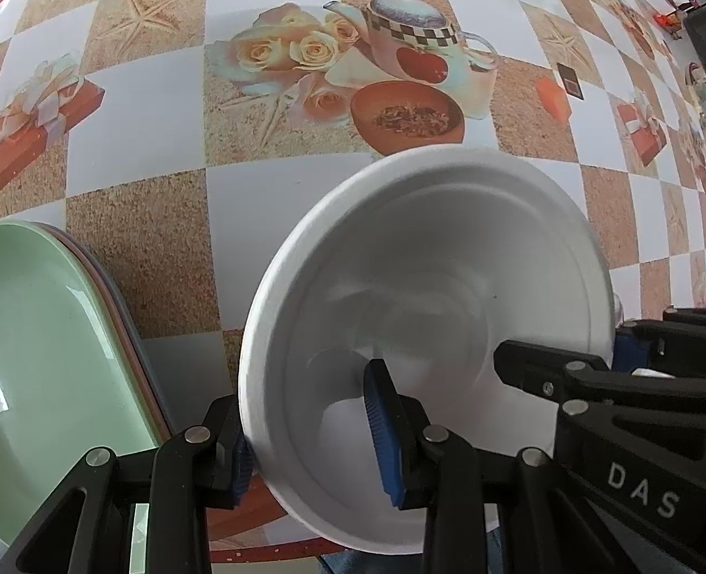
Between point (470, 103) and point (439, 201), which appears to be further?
point (470, 103)

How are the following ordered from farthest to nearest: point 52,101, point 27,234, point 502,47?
1. point 502,47
2. point 52,101
3. point 27,234

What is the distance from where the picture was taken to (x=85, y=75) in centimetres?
9.7

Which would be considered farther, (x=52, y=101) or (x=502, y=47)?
(x=502, y=47)

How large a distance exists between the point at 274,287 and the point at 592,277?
0.105 metres

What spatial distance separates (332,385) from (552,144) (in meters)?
0.165

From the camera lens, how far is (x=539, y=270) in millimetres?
111

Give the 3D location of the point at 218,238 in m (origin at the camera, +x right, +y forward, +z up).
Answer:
(-0.049, 0.117, 0.018)

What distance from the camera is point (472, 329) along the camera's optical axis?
0.131 m

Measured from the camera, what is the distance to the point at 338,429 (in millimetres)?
111

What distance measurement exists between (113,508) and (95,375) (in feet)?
0.242

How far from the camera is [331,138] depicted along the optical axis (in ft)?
0.410

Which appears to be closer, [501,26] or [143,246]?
[143,246]

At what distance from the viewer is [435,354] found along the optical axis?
0.130m

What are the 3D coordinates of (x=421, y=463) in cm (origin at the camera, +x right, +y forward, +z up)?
(1.7, 7.3, -4.2)

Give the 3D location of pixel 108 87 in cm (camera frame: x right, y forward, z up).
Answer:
(-10.5, 10.1, 8.9)

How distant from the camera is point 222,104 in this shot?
0.376 ft

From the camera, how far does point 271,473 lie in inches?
3.14

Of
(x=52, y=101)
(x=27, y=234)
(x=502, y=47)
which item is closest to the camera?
(x=27, y=234)

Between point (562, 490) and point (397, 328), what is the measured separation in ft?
0.273

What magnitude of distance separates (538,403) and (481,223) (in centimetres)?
7.8

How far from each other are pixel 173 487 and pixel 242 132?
12.0 cm

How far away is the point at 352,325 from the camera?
11.6 cm
